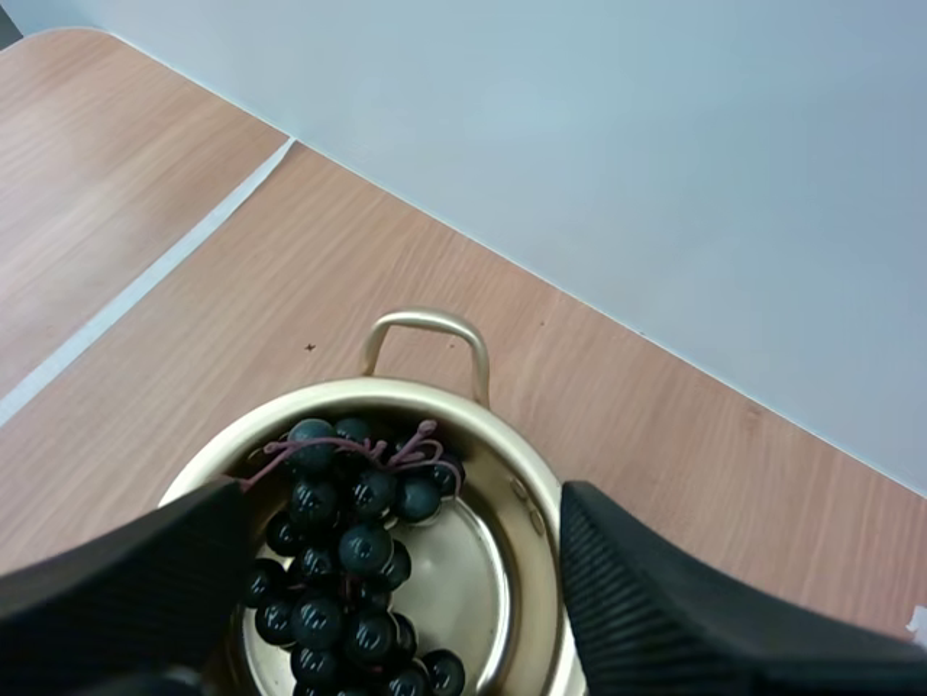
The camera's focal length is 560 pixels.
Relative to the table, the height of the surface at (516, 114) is 0.106 meters.
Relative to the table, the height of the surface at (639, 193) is 0.097 meters.
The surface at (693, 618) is 0.223 meters above the table.
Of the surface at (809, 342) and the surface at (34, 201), the surface at (809, 342) is higher.
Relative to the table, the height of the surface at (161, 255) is 0.000 meters.
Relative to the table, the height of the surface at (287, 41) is 0.078 meters.
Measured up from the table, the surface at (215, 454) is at 0.074 meters.
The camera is 0.290 meters above the table.
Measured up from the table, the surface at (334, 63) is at 0.080 meters.
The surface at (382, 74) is 0.089 meters above the table.
